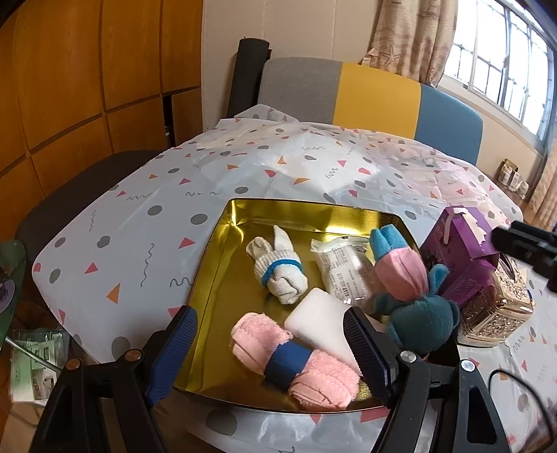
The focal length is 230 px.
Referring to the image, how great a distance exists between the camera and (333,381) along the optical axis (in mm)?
153

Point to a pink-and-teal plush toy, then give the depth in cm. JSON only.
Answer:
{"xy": [409, 295], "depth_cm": 20.1}

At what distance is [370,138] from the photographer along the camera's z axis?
875mm

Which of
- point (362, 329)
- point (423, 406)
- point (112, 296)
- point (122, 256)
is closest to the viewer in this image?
point (423, 406)

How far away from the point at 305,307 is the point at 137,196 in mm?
434

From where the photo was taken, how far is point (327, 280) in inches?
10.41

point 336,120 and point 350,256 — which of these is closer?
point 350,256

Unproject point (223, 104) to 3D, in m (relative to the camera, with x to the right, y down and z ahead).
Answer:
(-0.346, -0.803, 1.313)

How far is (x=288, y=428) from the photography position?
0.15m

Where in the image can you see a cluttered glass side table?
(13, 267)

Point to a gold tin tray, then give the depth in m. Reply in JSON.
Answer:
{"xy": [211, 253], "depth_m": 0.267}

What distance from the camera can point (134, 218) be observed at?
0.38m

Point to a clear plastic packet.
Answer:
(342, 270)

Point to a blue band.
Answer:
[287,262]

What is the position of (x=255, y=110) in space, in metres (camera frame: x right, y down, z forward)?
(-0.104, -0.566, 1.011)

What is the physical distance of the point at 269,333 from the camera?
0.19 meters

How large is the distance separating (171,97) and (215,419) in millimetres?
1358

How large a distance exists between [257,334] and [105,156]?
3.254 ft

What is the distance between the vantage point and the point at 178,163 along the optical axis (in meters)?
0.57

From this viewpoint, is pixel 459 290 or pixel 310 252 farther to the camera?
pixel 310 252

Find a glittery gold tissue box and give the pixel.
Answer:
(495, 302)

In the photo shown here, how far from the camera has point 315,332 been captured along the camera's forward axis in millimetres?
197

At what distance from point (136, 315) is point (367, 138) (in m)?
0.98
